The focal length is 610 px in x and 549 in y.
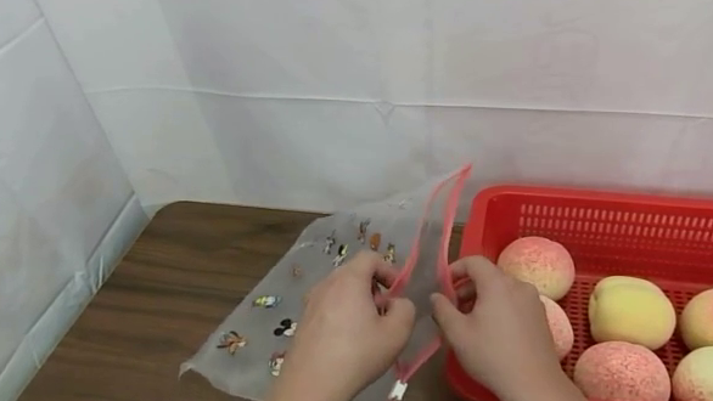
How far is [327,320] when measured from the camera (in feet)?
1.286

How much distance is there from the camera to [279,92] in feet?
2.113

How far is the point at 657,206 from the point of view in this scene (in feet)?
1.917

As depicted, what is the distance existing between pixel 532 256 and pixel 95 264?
480 mm

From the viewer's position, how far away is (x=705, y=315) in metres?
0.523

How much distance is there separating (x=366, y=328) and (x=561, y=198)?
0.313m

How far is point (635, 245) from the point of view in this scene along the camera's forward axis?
24.02 inches

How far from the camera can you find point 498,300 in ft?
1.364

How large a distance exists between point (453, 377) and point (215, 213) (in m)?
0.437

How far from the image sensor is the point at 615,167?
2.103 ft

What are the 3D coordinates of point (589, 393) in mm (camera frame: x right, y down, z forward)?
(194, 179, 489)

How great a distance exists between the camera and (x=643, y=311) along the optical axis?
0.527 metres

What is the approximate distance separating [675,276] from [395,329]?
387 millimetres

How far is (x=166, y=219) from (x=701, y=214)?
619 millimetres

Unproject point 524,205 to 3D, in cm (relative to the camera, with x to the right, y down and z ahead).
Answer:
(17.5, 0.6, 62.1)

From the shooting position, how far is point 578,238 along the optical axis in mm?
616

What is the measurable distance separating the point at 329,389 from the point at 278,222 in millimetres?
415

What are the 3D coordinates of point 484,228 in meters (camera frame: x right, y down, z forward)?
(0.126, 0.030, 0.591)
